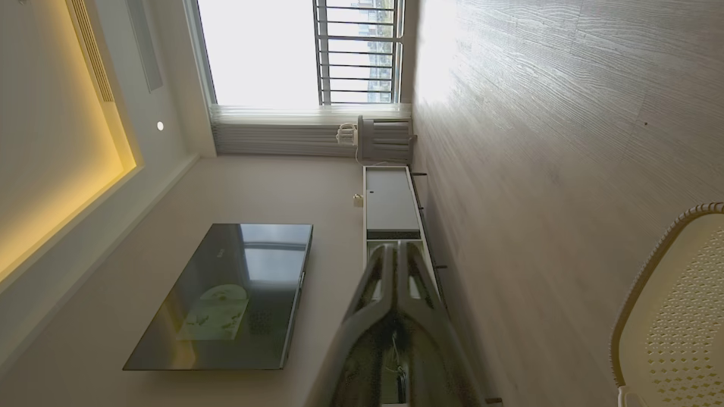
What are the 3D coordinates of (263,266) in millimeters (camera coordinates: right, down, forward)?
(-555, 356, 2186)

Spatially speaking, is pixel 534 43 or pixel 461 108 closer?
pixel 534 43

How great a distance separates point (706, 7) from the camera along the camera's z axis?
1.522 feet

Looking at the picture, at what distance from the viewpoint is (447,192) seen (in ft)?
7.010

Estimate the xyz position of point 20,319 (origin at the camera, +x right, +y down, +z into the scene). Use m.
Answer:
(-1.856, 0.631, 2.124)

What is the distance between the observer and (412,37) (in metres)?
3.246

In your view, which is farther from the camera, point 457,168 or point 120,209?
point 120,209

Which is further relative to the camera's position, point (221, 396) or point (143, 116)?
point (143, 116)

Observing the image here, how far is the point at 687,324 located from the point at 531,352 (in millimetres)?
750

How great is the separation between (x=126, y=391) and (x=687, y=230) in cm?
204.6

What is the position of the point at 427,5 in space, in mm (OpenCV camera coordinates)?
(474, -1426, 2605)

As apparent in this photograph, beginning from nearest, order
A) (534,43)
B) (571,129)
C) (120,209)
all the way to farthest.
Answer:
(571,129) → (534,43) → (120,209)

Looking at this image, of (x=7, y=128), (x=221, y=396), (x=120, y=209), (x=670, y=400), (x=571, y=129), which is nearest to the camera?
(x=670, y=400)

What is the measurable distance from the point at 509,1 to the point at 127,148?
308.2cm

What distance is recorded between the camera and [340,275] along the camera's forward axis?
2161mm

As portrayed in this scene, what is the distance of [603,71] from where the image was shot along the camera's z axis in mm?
703

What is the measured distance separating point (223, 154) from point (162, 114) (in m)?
0.635

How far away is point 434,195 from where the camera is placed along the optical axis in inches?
98.27

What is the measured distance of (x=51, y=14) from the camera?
2.651 m

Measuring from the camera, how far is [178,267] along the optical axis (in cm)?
236.7

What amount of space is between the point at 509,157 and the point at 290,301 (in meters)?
1.287

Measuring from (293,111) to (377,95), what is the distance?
2.739ft

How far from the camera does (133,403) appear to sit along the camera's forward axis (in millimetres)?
1632
